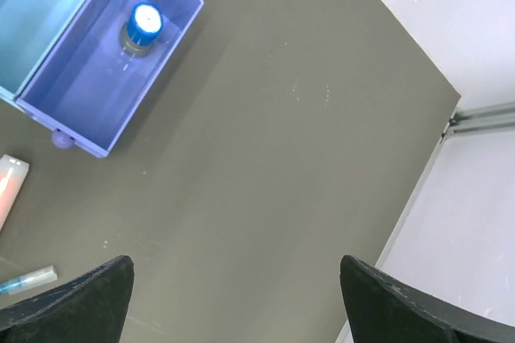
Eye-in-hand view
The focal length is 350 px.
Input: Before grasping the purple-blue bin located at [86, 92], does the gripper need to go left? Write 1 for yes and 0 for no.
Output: 1
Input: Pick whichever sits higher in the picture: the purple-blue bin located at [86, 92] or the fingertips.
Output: The purple-blue bin located at [86, 92].
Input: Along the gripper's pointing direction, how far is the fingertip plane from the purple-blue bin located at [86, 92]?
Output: Approximately 23.1 cm.
